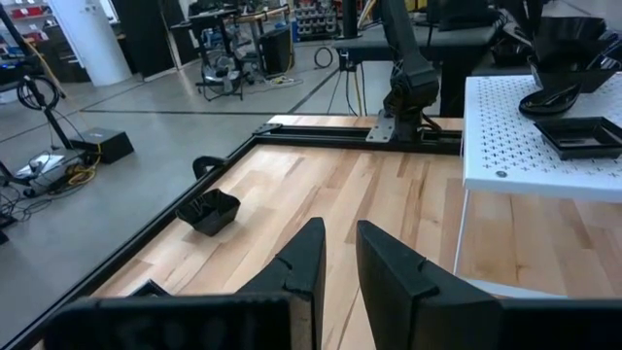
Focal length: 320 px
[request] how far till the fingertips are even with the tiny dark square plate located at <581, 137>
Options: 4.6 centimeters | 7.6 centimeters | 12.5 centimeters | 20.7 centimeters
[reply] 20.7 centimeters
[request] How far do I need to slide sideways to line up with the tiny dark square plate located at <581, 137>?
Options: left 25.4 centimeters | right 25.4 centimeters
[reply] right 25.4 centimeters
